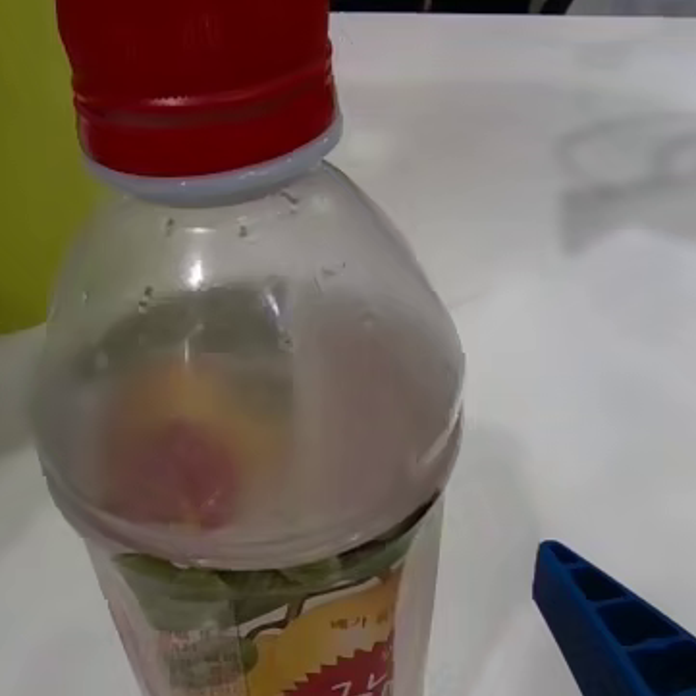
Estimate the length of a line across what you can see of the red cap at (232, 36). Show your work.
Actual size ≈ 2.9 cm
Edge pixels: (71, 58), (327, 24)
Size in the image = √((327 − 71)² + (58 − 24)²) = 258 px
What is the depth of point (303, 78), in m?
0.084
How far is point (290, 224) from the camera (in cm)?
9.3
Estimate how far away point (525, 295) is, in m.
0.371
